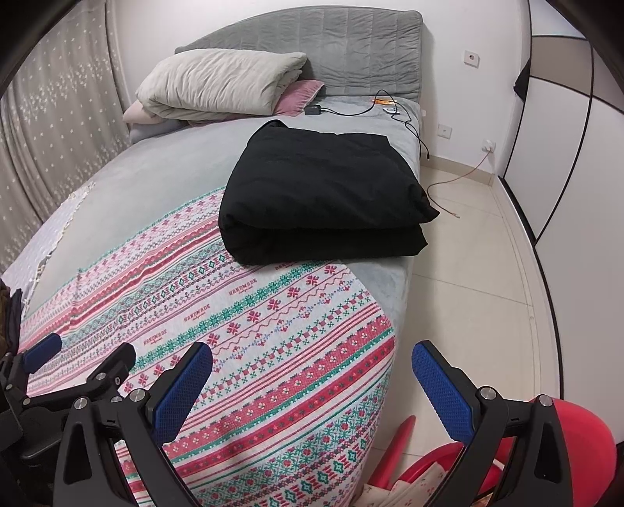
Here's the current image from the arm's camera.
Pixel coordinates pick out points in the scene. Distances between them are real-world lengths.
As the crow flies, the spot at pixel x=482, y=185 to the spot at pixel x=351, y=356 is 152 centimeters.
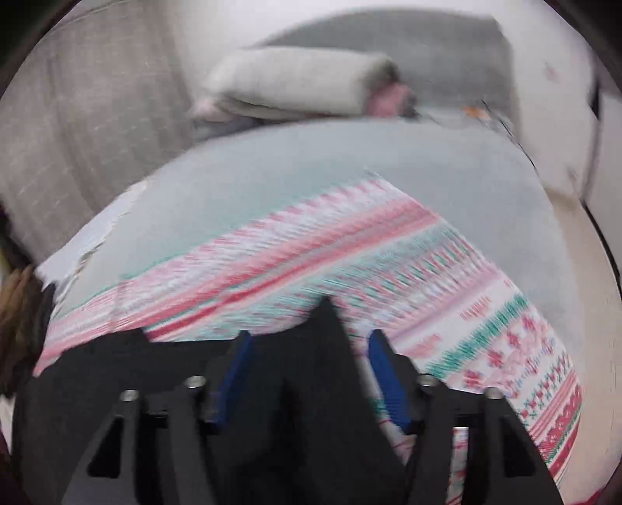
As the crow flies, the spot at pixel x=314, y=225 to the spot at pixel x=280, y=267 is 8 centimeters.
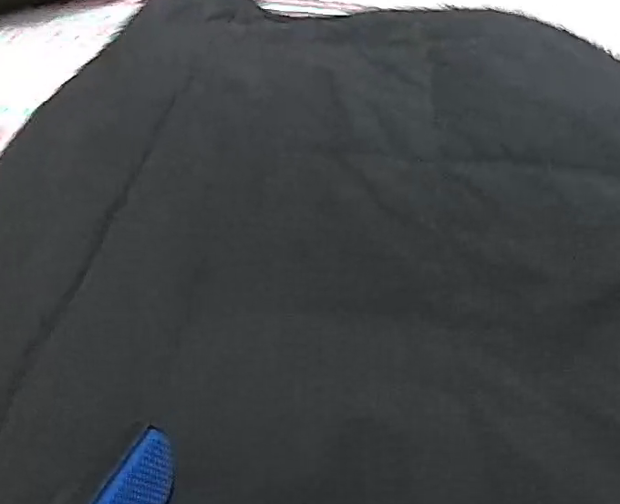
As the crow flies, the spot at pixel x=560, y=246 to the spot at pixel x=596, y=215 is 3 centimeters.
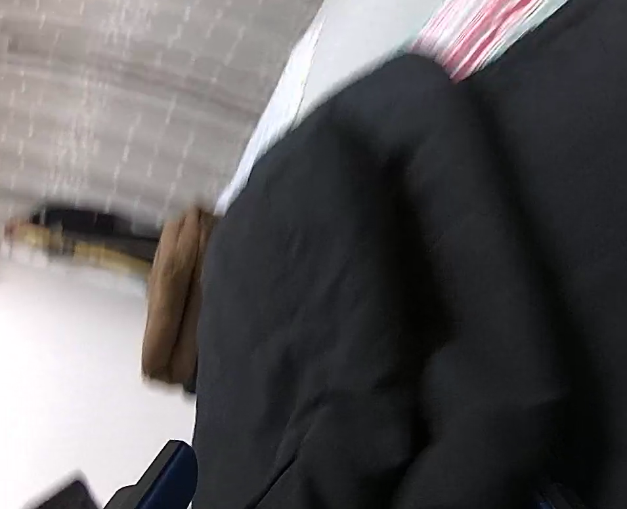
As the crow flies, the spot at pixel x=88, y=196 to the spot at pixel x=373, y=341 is 256 centimeters.
